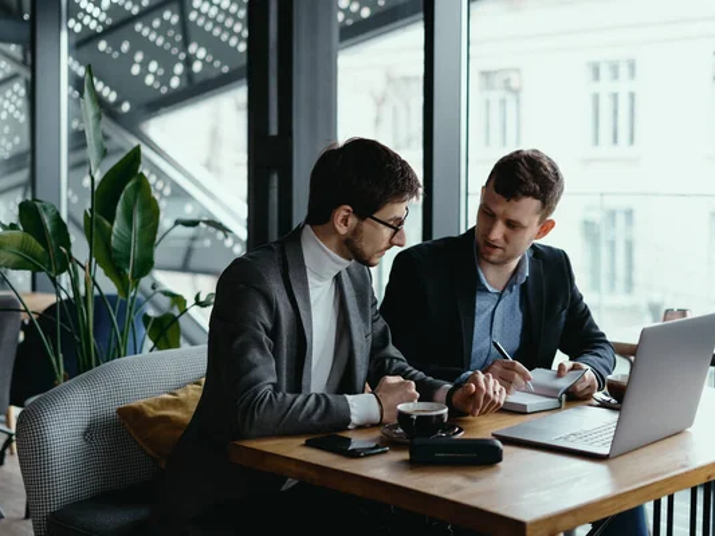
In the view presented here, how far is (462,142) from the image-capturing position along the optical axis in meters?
3.33

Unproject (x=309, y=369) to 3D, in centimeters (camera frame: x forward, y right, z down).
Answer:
(209, -10, 21)

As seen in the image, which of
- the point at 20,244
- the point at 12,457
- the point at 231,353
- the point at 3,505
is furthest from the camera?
the point at 12,457

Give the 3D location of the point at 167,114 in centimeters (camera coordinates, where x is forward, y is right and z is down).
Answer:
(544, -104, -83)

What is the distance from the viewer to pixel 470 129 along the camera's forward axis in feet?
11.2

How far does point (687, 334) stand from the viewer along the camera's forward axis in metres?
1.84

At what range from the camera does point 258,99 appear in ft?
11.6

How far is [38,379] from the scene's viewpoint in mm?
4213

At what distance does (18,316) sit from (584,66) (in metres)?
2.57

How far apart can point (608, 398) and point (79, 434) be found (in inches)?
45.9

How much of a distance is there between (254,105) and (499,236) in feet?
4.57

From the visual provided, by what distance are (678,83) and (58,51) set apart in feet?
12.1

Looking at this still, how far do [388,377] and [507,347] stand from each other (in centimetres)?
65

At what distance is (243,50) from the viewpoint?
4.78 metres

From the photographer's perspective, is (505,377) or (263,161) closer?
(505,377)

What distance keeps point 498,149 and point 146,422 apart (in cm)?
225

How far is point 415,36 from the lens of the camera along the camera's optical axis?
3.38 m

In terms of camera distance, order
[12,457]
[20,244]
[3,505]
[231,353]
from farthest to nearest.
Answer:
[12,457]
[3,505]
[20,244]
[231,353]

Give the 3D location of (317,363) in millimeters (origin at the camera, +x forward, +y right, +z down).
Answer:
(2163, -87, 207)

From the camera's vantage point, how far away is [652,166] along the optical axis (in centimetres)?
450

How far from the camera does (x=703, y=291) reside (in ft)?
14.2

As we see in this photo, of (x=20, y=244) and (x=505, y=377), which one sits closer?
(x=505, y=377)

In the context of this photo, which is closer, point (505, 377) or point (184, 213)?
point (505, 377)
